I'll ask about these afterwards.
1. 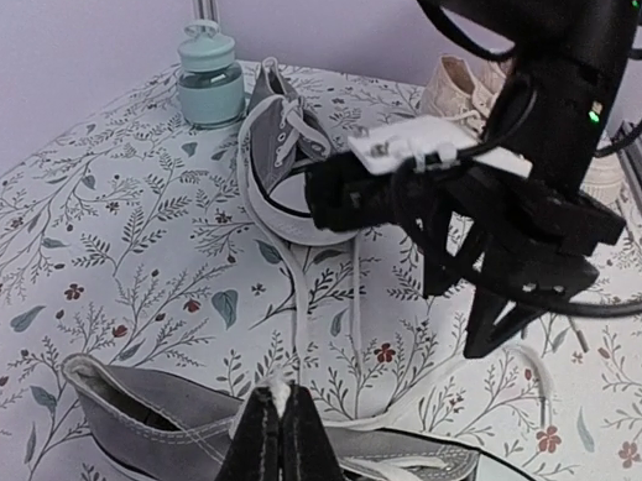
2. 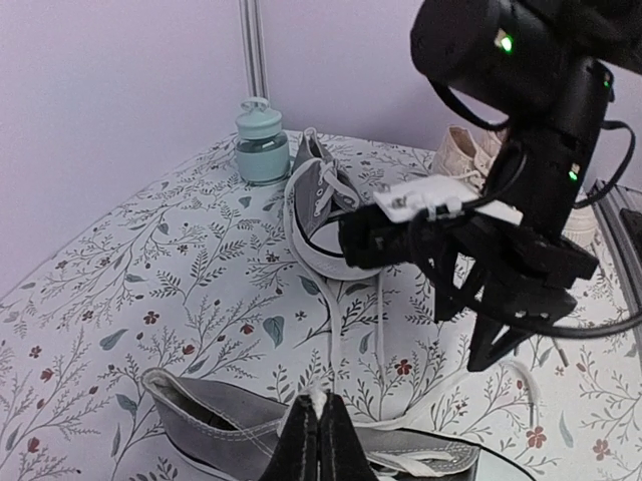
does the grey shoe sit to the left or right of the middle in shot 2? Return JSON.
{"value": "left"}
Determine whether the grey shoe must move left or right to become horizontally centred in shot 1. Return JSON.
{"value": "right"}
